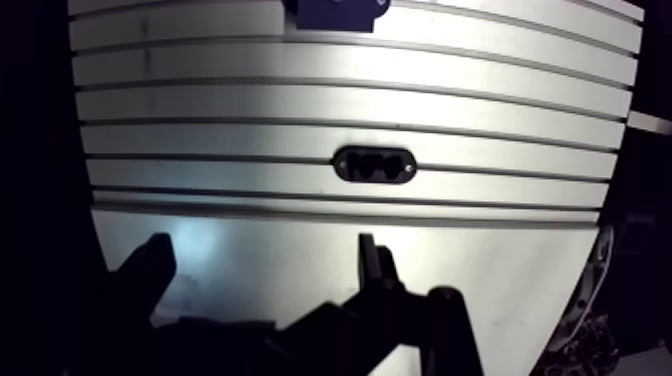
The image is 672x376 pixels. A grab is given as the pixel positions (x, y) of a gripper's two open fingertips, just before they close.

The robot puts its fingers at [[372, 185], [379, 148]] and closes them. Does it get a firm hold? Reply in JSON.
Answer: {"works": true}

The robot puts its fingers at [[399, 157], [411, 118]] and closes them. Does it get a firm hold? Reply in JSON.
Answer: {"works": false, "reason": "finger_hits_object"}

